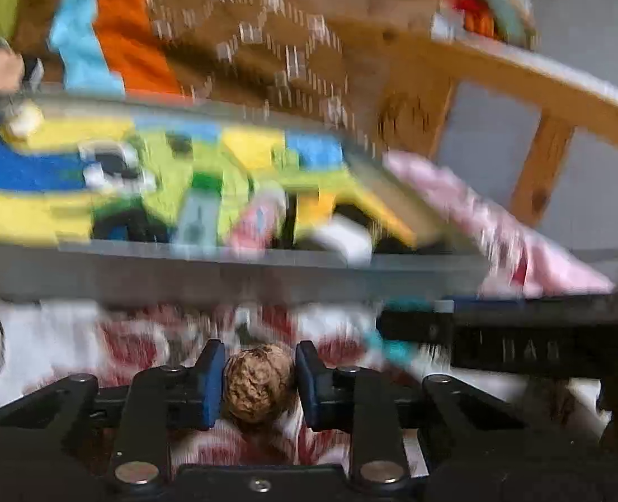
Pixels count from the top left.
Q: What's the depth of the surface at (332, 175) in this frame (inches)?
A: about 16.7 in
Q: What's the depth of the surface at (407, 89) in this frame (inches)?
A: about 24.3 in
Q: Where in the image can you see a walnut?
A: (258, 390)
